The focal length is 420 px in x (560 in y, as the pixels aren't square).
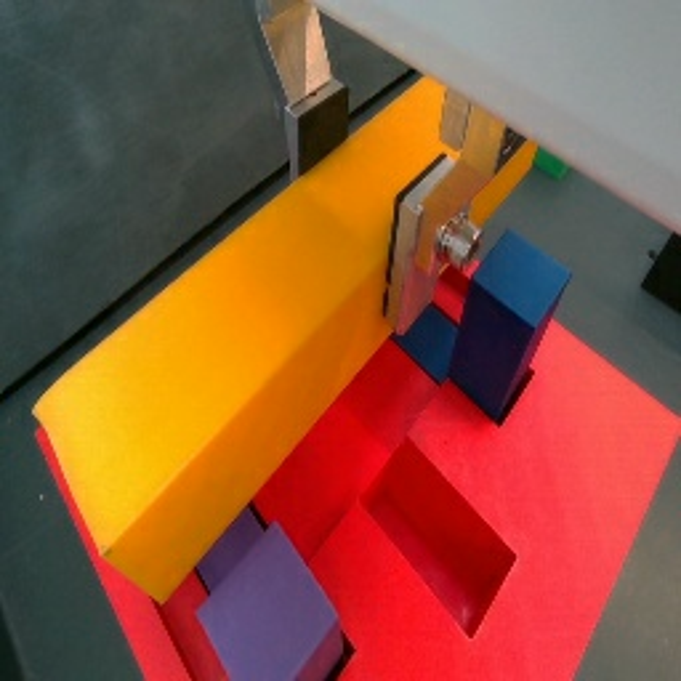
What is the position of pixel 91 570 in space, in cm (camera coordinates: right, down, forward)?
(-13.4, 9.5, 23.0)

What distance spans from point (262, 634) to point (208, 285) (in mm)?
76

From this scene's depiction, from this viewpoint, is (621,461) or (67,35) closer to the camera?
(621,461)

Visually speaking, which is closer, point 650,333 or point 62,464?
point 62,464

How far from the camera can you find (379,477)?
0.694 ft

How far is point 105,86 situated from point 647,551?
16.30 inches

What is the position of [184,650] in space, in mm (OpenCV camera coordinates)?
(-62, 97, 174)

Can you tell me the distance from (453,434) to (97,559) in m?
0.17

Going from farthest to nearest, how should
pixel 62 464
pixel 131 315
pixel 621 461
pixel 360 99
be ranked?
pixel 360 99 > pixel 131 315 > pixel 621 461 > pixel 62 464

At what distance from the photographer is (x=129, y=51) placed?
1.015 feet

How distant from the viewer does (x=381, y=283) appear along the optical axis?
0.12 m

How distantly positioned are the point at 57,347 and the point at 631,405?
1.189 feet

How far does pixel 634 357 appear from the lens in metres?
0.28

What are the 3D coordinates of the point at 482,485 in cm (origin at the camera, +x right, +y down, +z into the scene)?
(6.9, 4.9, 18.9)

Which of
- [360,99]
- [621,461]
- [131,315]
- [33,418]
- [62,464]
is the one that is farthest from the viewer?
[360,99]

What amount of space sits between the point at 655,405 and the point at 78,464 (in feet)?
0.80

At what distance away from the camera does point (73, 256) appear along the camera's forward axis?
0.30 metres

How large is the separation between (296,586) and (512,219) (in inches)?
11.90

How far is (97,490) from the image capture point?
89 mm

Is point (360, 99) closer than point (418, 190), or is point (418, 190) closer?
point (418, 190)

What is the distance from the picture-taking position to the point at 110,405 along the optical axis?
3.87 inches

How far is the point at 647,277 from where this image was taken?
0.30 metres

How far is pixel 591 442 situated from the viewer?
196 millimetres
